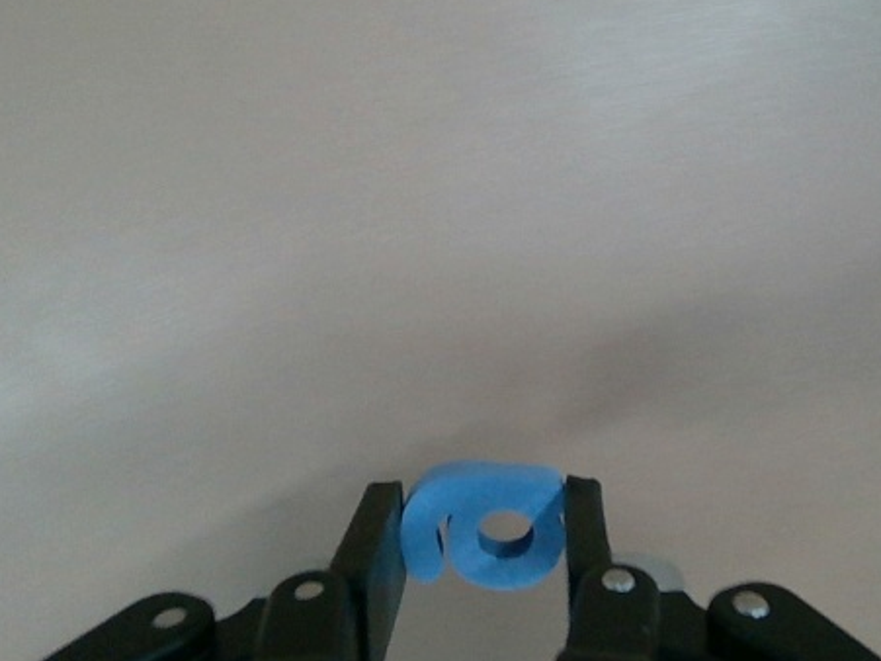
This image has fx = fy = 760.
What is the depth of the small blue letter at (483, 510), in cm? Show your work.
True size: about 2.5 cm
Endpoints: (483, 462), (483, 587)
Apparent size = 587 - 462 = 125 px
Depth = focal length * true size / apparent size = 760 * 2.5 / 125 = 15.2 cm
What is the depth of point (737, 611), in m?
0.107
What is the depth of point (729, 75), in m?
0.208
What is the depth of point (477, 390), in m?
0.214
